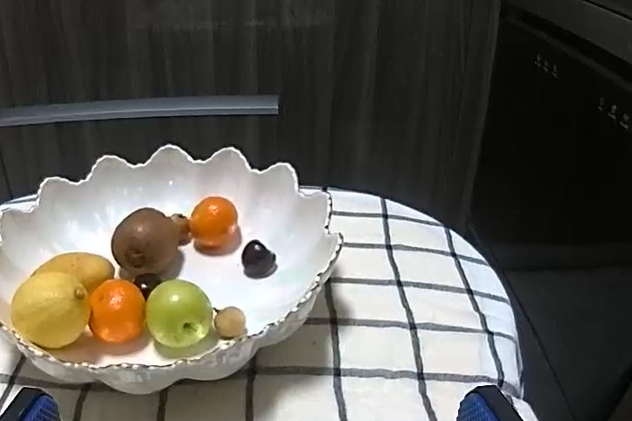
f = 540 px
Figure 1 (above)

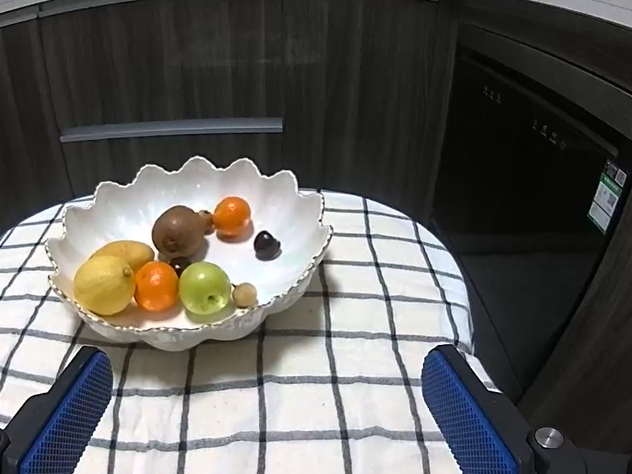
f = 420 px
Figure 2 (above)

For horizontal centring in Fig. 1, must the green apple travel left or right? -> right
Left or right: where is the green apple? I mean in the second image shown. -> left
